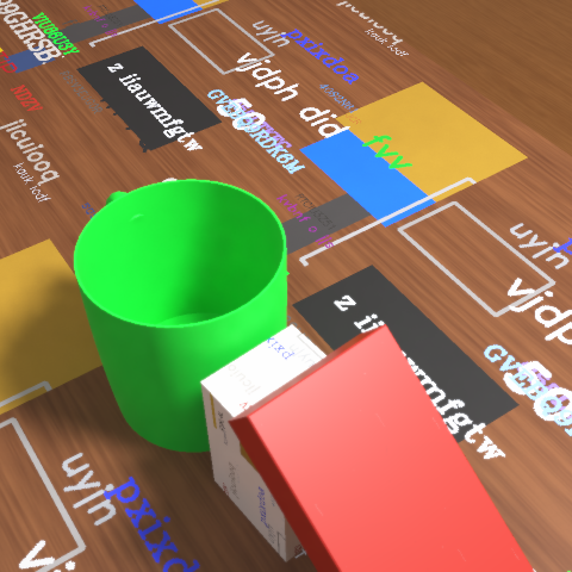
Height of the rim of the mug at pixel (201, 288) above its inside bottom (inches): 3
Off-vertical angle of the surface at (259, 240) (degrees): 1
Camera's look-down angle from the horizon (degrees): 46
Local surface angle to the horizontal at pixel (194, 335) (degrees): 90
